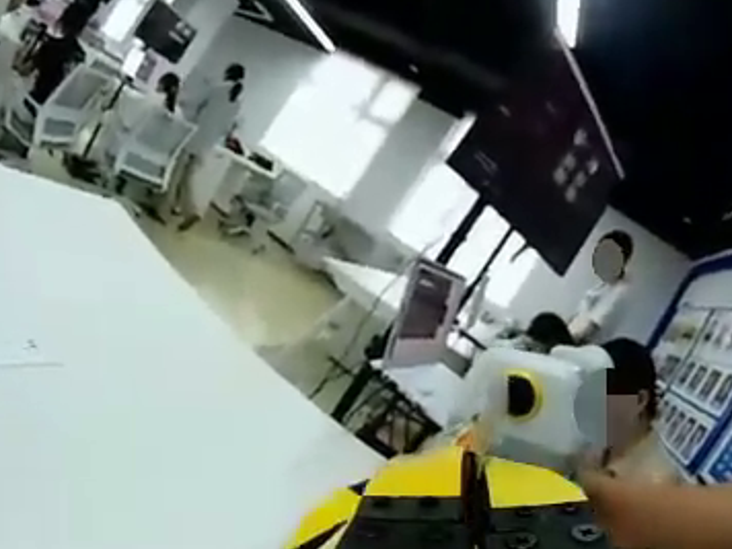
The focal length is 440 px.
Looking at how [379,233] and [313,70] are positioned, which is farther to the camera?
[313,70]

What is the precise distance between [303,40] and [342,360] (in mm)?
4571

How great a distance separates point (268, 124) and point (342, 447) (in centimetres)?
541.7

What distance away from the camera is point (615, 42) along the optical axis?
2179mm

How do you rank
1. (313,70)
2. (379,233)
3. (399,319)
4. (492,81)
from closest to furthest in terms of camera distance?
(399,319)
(492,81)
(379,233)
(313,70)

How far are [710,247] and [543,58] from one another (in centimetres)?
396.5

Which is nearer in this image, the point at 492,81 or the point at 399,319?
the point at 399,319

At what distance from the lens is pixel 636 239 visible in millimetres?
4036

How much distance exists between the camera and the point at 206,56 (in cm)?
586.2

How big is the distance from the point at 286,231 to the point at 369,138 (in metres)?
1.495

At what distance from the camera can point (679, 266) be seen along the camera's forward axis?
3.836 meters

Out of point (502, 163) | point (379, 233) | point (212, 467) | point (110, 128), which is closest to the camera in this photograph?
point (212, 467)

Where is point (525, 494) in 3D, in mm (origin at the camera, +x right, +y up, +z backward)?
(31, -47, -79)

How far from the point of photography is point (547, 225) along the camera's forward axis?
940 millimetres

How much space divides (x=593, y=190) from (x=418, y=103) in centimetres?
453.8

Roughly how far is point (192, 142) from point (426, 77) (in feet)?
10.044

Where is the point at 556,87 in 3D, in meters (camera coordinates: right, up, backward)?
(0.358, 0.369, -0.736)

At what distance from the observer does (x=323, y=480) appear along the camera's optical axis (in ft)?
1.974

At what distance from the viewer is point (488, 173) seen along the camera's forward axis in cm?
76.3

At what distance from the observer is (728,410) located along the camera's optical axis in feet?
5.551

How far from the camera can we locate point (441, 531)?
0.071 m

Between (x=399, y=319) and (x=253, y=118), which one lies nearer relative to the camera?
(x=399, y=319)

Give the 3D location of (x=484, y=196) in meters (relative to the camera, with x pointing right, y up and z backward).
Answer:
(0.219, 0.147, -0.786)
